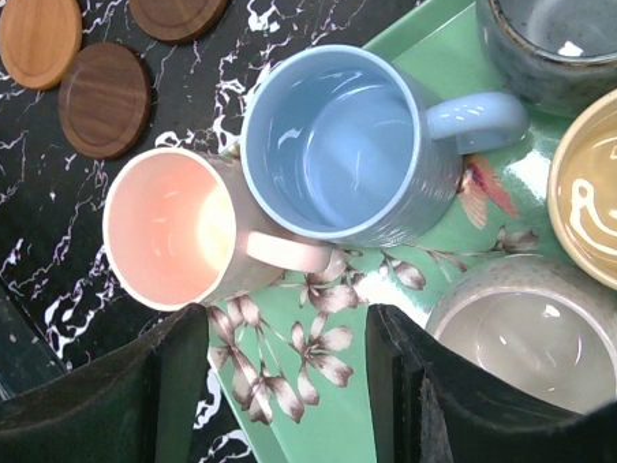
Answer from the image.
Query: Suppose a toy car drives from the pink mug at pixel x=187, y=234 straight to the photo's right side. Does it have to cross the middle of the photo?
(a) no (b) yes
Result: (b) yes
Query: Mirror this picture across its vertical midline: is the grey mug at pixel x=594, y=7 now left or right of centre?
(a) right (b) left
Result: (b) left
Query: If this photo were flipped upside down, would the blue mug at pixel x=351, y=150 appear below the grey mug at pixel x=594, y=7?
(a) yes (b) no
Result: (b) no
Query: Camera's view: is leftward or rightward the way to push the pink mug at pixel x=187, y=234 so it ends up touching the blue mug at pixel x=351, y=150?
(a) rightward (b) leftward
Result: (a) rightward
Query: If you traced a finger across the picture starting from its right side, would it hit the blue mug at pixel x=351, y=150 after the grey mug at pixel x=594, y=7?
(a) yes (b) no
Result: (a) yes
